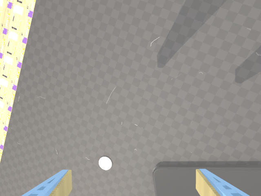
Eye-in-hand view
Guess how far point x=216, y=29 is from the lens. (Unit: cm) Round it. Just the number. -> 18
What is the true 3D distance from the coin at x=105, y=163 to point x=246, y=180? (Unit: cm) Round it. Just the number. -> 16
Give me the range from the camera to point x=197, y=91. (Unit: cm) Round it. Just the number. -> 19
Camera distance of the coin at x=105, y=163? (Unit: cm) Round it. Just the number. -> 23
